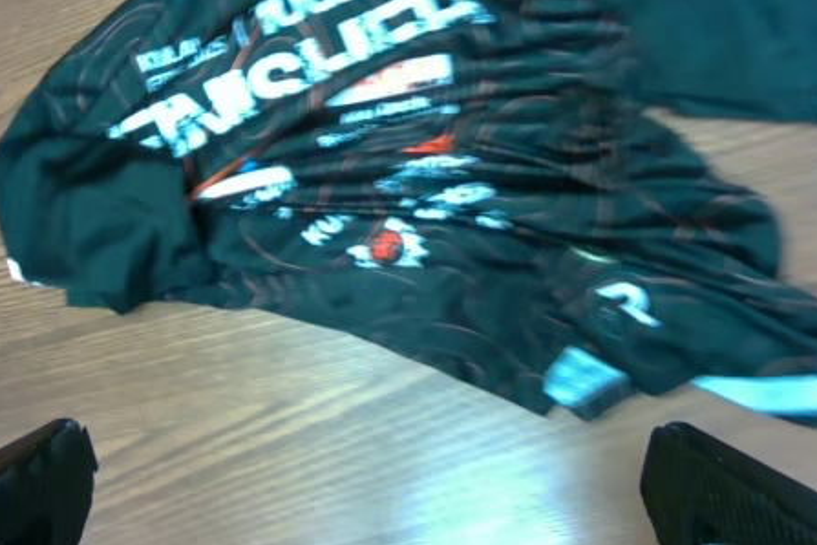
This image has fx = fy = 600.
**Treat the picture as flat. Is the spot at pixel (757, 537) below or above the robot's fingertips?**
below

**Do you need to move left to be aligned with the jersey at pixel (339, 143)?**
yes

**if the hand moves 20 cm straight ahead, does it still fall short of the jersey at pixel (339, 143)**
yes

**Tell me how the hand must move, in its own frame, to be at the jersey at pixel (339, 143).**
2.2 cm to the left, 4.2 cm down, 32.8 cm forward

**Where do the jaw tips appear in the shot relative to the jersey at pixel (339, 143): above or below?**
below

